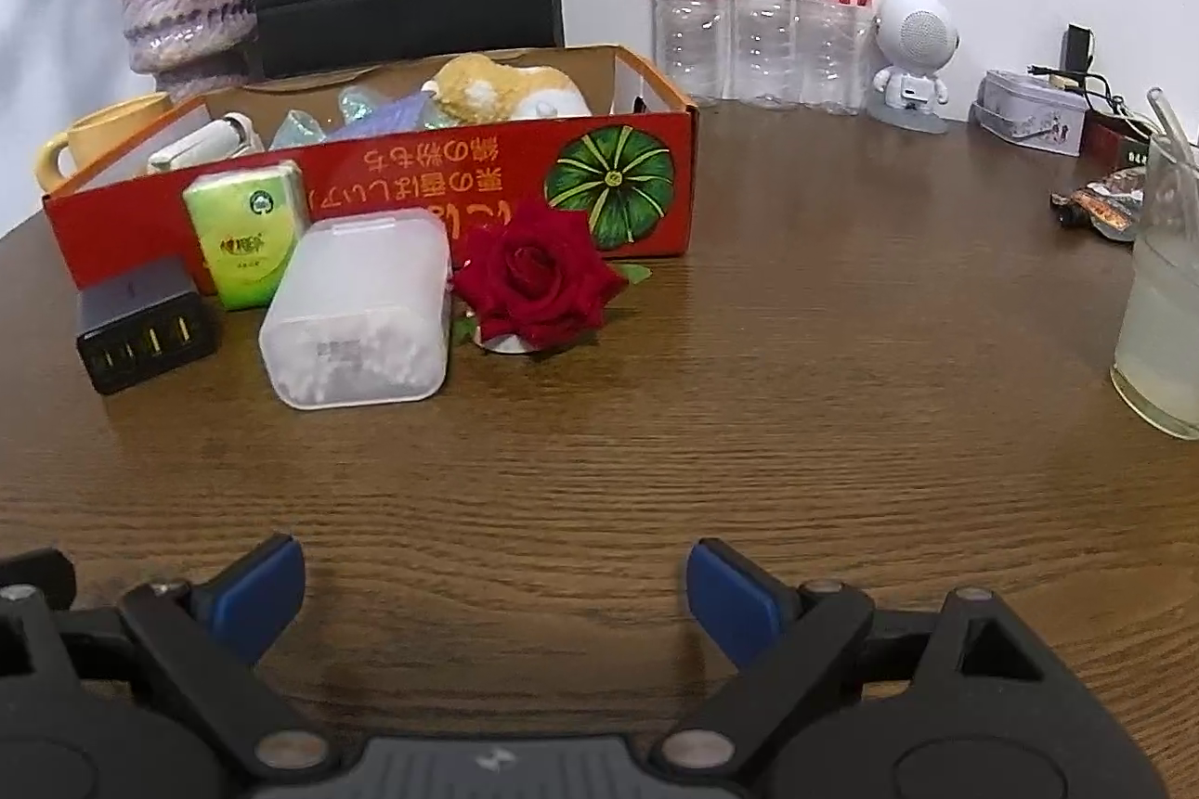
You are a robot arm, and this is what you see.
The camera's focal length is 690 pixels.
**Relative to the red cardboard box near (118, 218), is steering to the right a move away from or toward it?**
Away from

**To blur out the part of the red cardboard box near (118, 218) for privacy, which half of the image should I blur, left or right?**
Left

